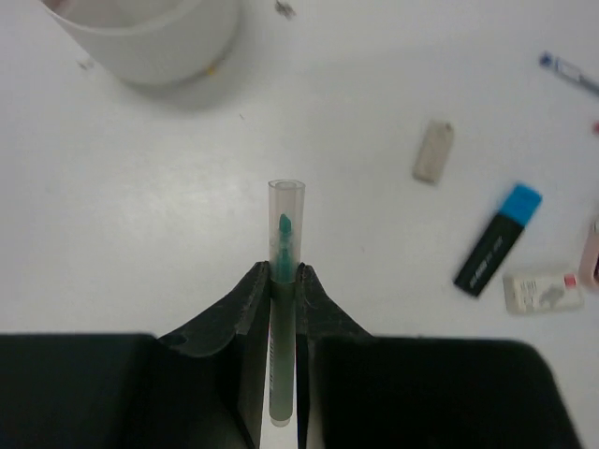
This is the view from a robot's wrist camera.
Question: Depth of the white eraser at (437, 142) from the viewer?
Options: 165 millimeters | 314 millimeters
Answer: 314 millimeters

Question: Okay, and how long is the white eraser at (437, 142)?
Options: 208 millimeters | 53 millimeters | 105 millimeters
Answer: 53 millimeters

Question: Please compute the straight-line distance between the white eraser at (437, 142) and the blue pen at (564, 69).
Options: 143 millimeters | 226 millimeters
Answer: 143 millimeters

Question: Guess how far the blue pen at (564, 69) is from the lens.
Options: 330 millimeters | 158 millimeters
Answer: 330 millimeters

